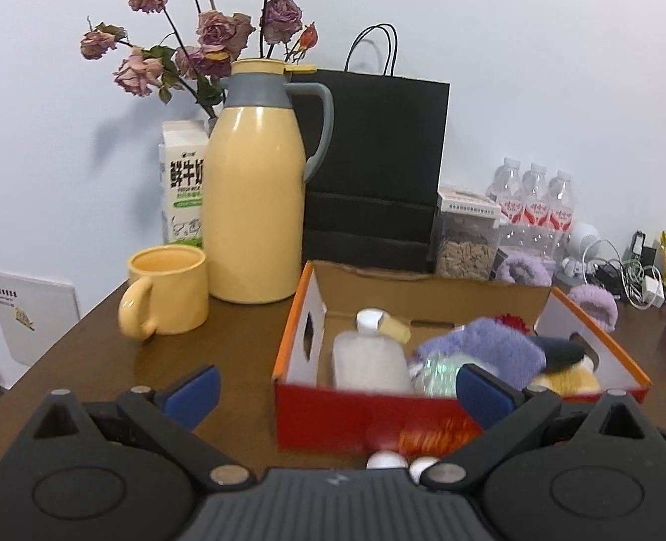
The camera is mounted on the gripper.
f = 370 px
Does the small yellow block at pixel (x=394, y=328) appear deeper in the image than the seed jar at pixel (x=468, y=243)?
no
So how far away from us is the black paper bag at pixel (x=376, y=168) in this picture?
Its depth is about 55.9 centimetres.
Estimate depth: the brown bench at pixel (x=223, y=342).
Estimated at 38.9 centimetres.
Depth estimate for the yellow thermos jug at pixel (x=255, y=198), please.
That's 42.8 centimetres.
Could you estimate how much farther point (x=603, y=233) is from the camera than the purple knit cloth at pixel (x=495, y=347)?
About 38.1 centimetres further away.
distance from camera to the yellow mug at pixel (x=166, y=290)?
The yellow mug at pixel (x=166, y=290) sits about 36.4 centimetres away.
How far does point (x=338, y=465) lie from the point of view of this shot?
I'd estimate 24.5 centimetres.
